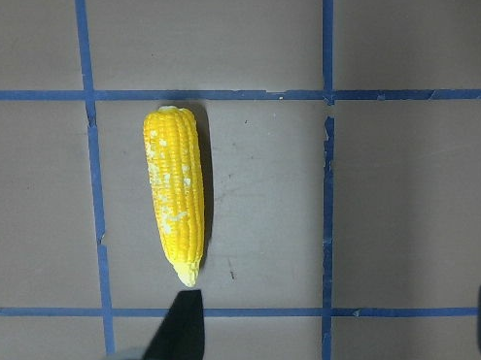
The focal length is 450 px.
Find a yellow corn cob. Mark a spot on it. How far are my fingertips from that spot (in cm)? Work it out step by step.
Where the fingertips would meet: at (336, 299), depth ≈ 16.0 cm
Yellow corn cob: at (170, 136), depth ≈ 43.0 cm
Forward = object depth - fingertip depth = 43.0 - 16.0 = 27.0 cm
Right of the fingertips ≈ -13.8 cm
Down from the fingertips ≈ -5.9 cm
Total distance = √(forward² + right² + down²) = √(27.0² + (-13.8)² + (-5.9)²) = 30.9 cm
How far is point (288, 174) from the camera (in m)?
0.473
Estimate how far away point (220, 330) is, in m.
0.507
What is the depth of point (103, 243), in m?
0.488
